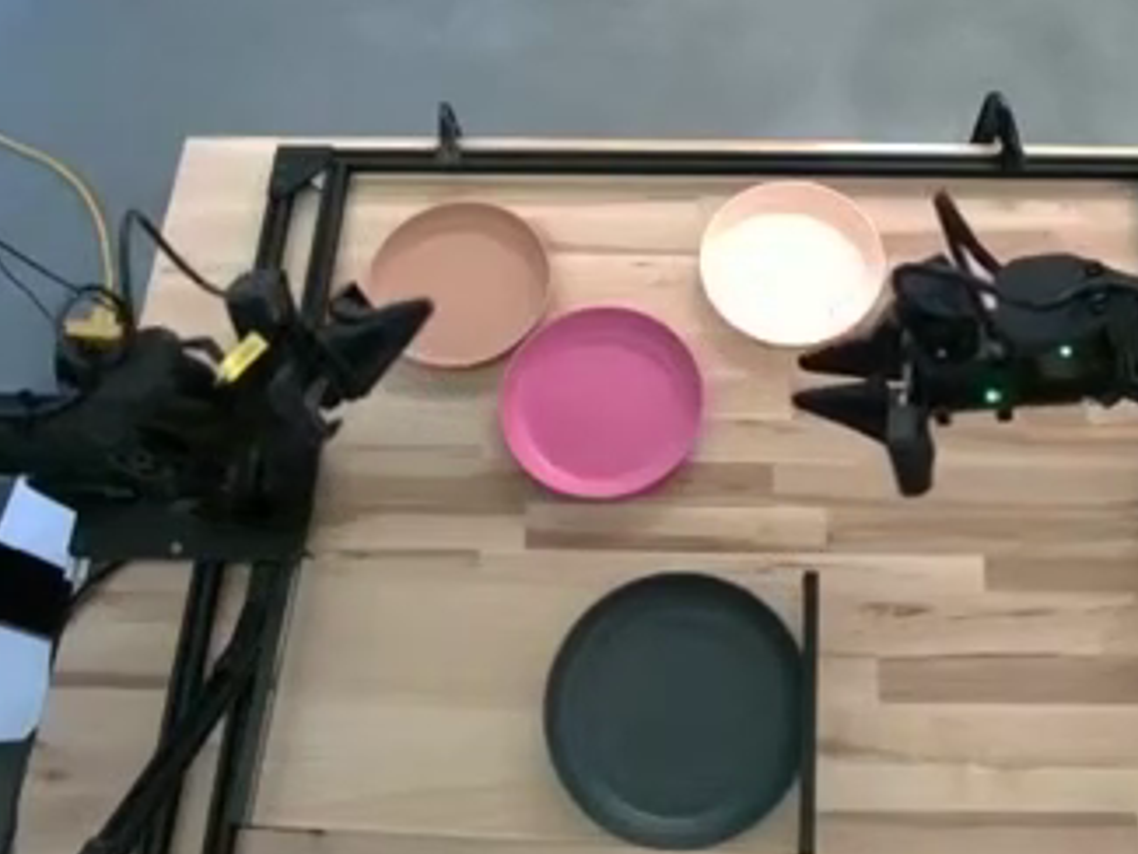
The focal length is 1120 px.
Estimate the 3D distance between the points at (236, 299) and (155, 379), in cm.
7.6
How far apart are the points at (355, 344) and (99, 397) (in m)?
0.170
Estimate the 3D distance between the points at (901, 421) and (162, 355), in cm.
50.3
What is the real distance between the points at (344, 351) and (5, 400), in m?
0.288
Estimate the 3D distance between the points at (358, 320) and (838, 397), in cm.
36.0
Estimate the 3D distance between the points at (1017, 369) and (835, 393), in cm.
12.0
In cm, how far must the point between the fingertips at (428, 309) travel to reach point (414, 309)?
1.1
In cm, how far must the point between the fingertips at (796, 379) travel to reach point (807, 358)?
1.8
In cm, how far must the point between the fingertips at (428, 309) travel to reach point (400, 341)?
3.0
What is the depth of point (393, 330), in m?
0.809
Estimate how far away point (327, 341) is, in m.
0.791
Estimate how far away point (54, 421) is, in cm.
85.3
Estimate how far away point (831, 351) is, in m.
0.790
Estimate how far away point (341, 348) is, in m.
0.801
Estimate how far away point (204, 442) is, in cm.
82.4
